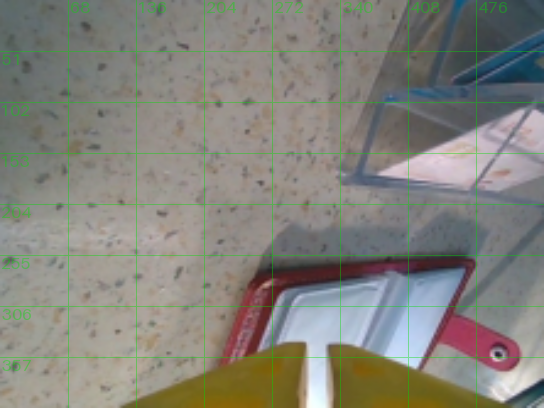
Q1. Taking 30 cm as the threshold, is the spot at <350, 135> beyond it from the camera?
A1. No.

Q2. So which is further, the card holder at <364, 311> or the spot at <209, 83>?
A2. card holder at <364, 311>

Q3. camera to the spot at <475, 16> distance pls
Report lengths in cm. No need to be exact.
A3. 14

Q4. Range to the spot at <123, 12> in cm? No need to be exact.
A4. 10

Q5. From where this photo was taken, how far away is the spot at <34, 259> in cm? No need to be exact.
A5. 11

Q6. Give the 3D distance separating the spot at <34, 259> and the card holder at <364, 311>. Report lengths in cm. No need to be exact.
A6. 13

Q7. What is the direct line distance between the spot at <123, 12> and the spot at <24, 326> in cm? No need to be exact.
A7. 8

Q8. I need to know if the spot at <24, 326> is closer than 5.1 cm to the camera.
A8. No.

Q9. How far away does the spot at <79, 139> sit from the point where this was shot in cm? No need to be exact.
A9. 11

